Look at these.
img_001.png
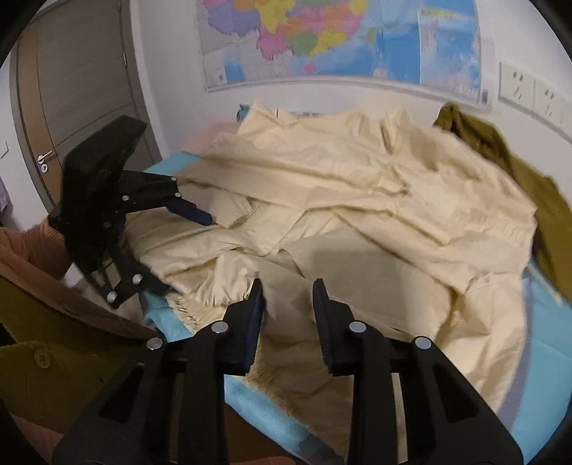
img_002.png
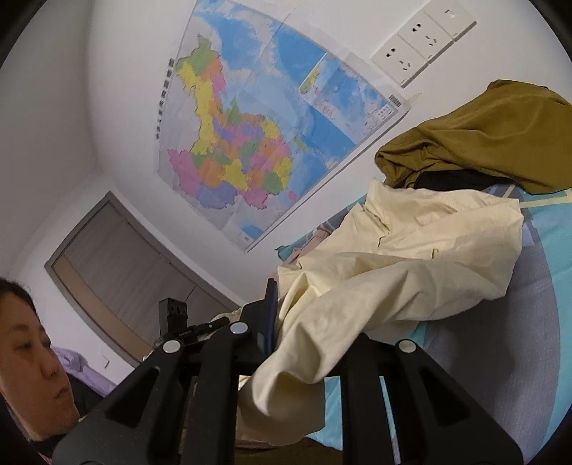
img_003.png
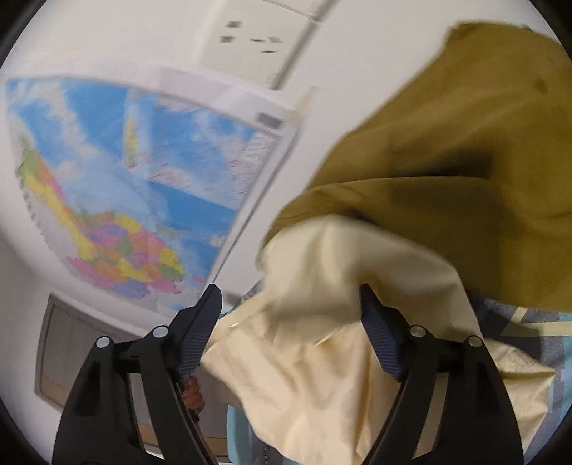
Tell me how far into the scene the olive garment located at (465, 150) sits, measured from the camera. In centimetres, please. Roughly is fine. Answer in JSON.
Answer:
{"result_cm": 9}
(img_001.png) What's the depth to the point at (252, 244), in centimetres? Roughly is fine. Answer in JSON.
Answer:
{"result_cm": 22}
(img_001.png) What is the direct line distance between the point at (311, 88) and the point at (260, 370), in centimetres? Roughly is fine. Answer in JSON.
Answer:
{"result_cm": 59}
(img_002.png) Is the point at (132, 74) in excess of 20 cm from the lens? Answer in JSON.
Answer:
{"result": true}
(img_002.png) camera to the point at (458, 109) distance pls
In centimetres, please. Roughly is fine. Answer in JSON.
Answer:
{"result_cm": 28}
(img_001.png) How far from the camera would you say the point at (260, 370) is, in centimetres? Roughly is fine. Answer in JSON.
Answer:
{"result_cm": 13}
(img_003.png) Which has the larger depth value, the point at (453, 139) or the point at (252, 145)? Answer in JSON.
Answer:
{"result": "point at (252, 145)"}
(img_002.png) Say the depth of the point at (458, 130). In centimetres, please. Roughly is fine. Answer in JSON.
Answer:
{"result_cm": 23}
